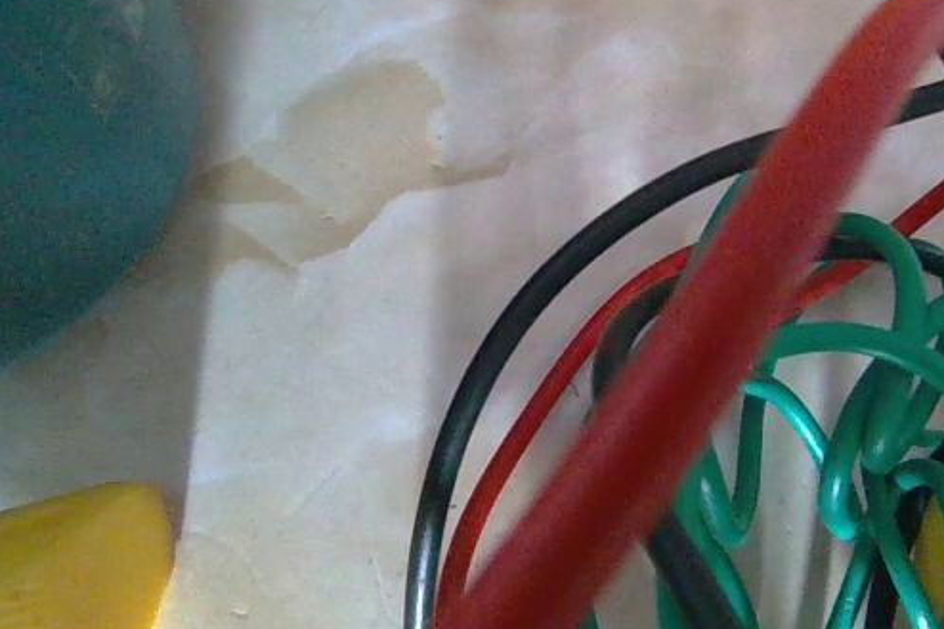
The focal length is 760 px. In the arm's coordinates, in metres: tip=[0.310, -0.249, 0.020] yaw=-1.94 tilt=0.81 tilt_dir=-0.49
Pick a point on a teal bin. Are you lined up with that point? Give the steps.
Teal bin: pixel (65, 64)
Where the gripper would land if lowered straight down: (534, 527)
Offset right in the image: about -0.048 m
Offset up in the image: about 0.038 m
Image right, in the arm's axes = (cos(yaw), sin(yaw)) = (cos(-1.94), sin(-1.94)) = (-0.361, -0.933)
Image up, in the arm's axes = (-sin(yaw), cos(yaw)) = (0.933, -0.361)
Move = offset right * image right + offset up * image up = -0.048 * (-0.361, -0.933) + 0.038 * (0.933, -0.361) = (0.053, 0.031) m
Target = tip + move = (0.310, -0.249) + (0.053, 0.031) = (0.363, -0.218) m
Distance to move = sqrt(0.053^2 + 0.031^2) = 0.061 m
Lined up (within 0.02 m)? 0.061 >= 0.02, so no
